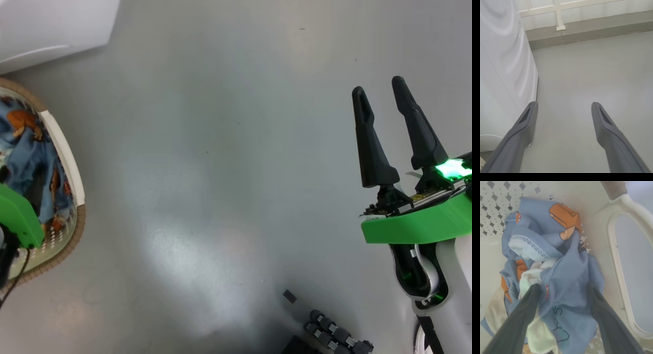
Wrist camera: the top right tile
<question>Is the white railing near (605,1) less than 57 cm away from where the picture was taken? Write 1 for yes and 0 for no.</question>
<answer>0</answer>
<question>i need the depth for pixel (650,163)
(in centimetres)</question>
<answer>40.2</answer>
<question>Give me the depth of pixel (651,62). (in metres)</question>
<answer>0.772</answer>
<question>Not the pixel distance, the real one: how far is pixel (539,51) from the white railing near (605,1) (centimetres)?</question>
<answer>59.2</answer>
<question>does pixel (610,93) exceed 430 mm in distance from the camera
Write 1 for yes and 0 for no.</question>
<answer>1</answer>
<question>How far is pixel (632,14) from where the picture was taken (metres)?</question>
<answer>1.142</answer>
